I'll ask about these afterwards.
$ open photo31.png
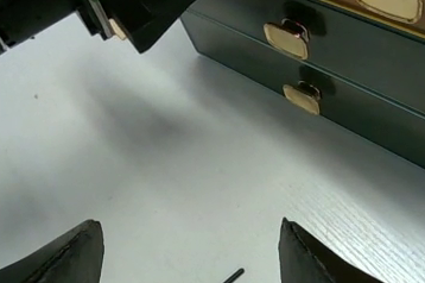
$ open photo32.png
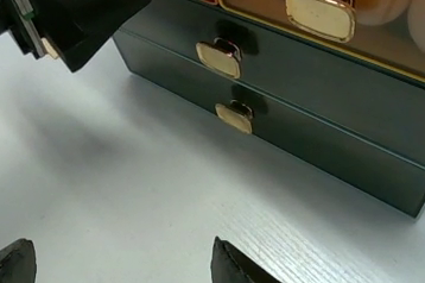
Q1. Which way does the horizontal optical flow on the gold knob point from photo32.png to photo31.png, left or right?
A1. Right

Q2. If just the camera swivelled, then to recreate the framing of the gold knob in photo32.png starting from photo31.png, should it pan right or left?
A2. Right

